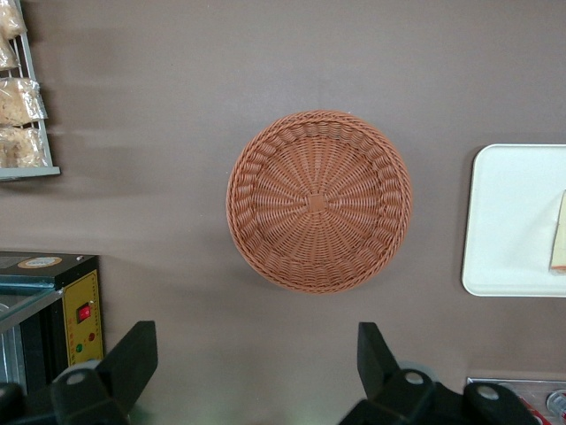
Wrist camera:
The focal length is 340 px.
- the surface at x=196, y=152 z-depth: 58.7 cm
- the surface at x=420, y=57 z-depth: 54.8 cm
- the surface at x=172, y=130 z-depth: 58.2 cm
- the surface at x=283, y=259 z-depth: 59.7 cm
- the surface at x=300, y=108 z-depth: 56.8 cm
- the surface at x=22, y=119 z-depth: 54.0 cm
